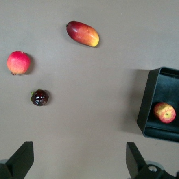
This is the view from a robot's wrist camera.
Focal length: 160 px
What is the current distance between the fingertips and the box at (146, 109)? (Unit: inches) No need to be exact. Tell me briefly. I'd put it at 17 inches.
